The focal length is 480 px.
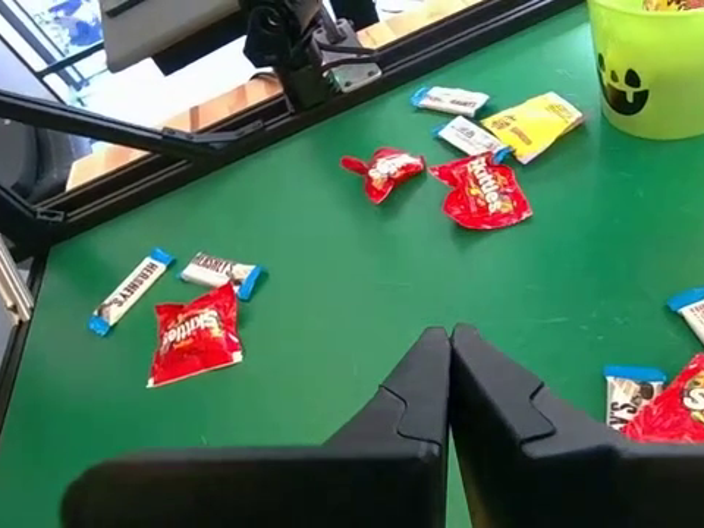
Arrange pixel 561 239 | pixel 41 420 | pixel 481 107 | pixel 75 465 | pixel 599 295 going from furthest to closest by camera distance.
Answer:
pixel 481 107
pixel 41 420
pixel 75 465
pixel 561 239
pixel 599 295

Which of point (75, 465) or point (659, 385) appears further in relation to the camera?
point (75, 465)

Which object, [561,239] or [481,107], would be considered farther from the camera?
[481,107]

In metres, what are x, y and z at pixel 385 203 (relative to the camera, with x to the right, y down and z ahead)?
(0.032, -0.056, 0.442)

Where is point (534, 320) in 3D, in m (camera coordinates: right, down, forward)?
(0.125, 0.039, 0.315)

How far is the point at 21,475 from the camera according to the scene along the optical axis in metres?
0.398

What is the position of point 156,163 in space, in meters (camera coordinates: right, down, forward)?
(-0.236, -0.122, 0.609)

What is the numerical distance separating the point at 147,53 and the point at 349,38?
33.1cm

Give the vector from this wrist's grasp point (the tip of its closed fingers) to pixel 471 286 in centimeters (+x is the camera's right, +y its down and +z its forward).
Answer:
(6.7, -0.1, 24.4)

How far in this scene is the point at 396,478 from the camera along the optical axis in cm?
3.4

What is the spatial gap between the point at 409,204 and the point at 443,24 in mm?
297

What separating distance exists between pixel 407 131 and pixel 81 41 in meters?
3.356

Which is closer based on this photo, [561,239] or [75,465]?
[561,239]

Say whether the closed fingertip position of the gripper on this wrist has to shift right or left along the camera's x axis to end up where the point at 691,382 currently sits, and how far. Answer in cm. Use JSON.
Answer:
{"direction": "right", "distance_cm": 16.2}

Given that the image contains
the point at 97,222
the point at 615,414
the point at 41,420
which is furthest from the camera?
the point at 97,222

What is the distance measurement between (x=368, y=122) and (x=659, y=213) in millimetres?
316

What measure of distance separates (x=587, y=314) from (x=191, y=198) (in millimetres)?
440

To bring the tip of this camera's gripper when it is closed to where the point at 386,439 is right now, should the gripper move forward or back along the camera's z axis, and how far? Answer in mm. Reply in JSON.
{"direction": "back", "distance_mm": 49}

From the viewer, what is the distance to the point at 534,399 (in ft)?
0.218

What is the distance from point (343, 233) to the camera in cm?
43.6

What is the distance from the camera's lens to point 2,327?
55.2 centimetres

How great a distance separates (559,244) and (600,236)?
1.17 inches

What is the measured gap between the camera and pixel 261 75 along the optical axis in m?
0.686

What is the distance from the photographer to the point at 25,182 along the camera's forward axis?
1272mm

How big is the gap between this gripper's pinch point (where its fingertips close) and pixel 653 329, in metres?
0.241

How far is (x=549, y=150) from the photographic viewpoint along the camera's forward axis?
1.339ft

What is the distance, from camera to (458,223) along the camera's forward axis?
0.394 m
